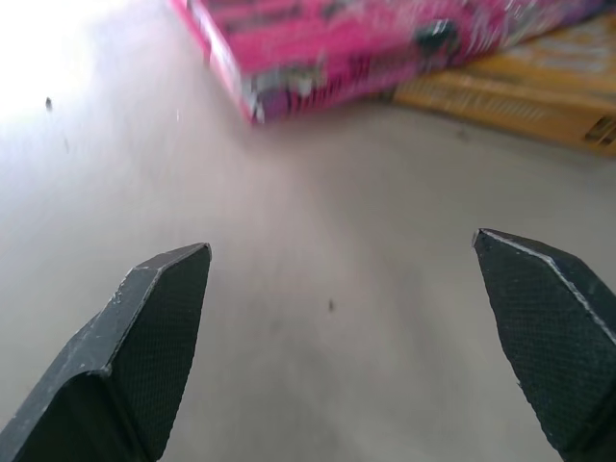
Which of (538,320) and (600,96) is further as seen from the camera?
(600,96)

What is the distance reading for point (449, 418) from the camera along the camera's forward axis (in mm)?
103

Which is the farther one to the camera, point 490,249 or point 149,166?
point 149,166

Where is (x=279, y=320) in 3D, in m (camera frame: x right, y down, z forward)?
(-0.009, 0.028, 0.122)

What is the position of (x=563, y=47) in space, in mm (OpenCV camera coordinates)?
(133, -97, 195)

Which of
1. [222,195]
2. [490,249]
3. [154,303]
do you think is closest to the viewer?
[154,303]

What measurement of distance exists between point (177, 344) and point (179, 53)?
18.2 cm

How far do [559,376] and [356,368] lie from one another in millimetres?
58

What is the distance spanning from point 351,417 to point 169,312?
0.064m

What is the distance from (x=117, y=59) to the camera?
0.660 feet

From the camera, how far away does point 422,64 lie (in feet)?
0.546

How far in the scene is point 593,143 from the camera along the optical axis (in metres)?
0.179

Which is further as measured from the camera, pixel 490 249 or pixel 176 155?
pixel 176 155

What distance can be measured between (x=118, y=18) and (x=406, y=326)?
0.240 m

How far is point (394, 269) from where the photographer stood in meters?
0.135

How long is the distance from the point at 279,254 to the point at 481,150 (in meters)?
0.112

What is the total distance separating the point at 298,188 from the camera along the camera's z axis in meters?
0.155

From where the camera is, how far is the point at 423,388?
11.0 centimetres

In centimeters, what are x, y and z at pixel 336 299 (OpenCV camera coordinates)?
(1.0, 2.3, 12.8)

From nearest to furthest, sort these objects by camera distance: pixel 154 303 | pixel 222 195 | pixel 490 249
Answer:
pixel 154 303 → pixel 490 249 → pixel 222 195

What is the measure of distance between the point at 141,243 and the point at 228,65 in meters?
0.075

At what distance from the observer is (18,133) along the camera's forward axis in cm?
16.5

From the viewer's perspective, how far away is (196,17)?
16.4 centimetres
